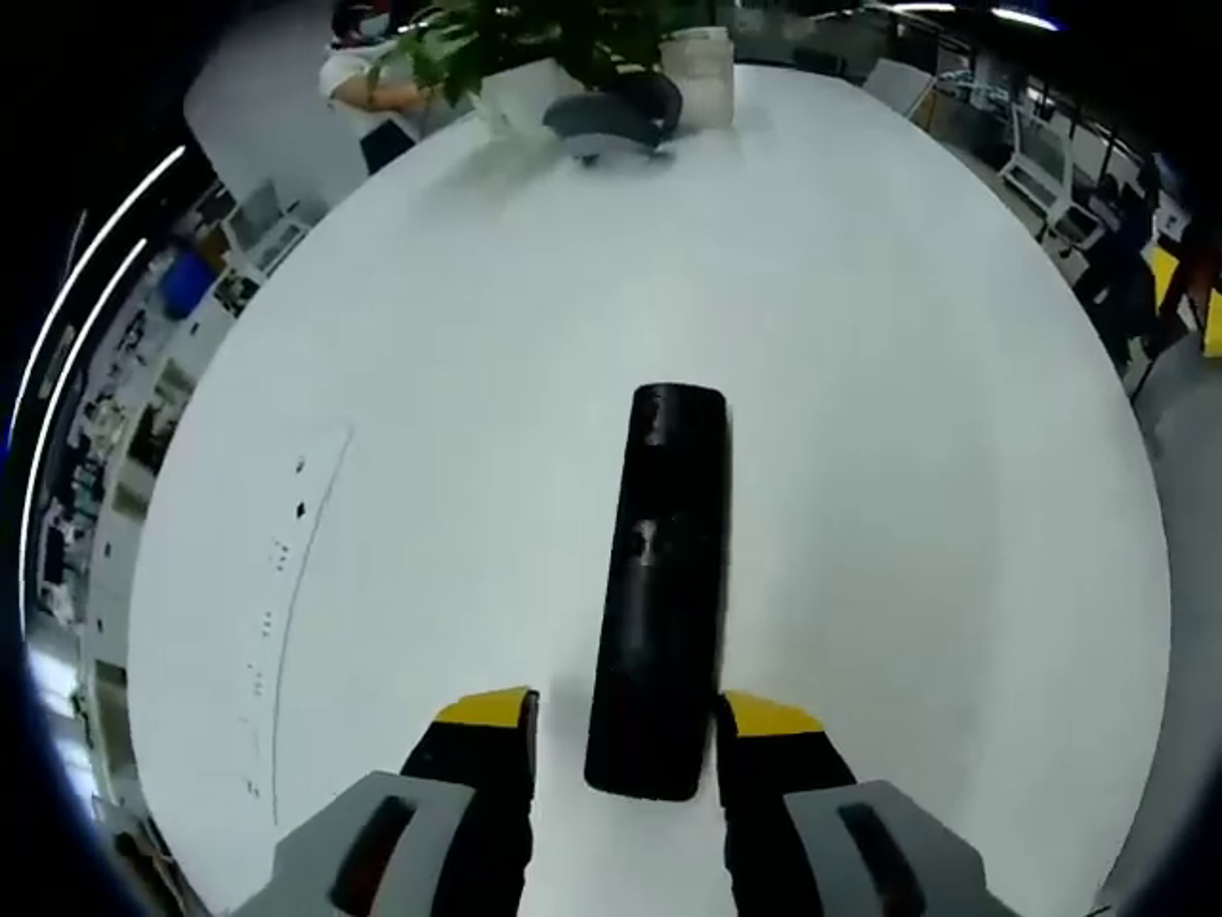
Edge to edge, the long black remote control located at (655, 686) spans 0.038 meters.
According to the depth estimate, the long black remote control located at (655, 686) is 0.115 meters from the camera.
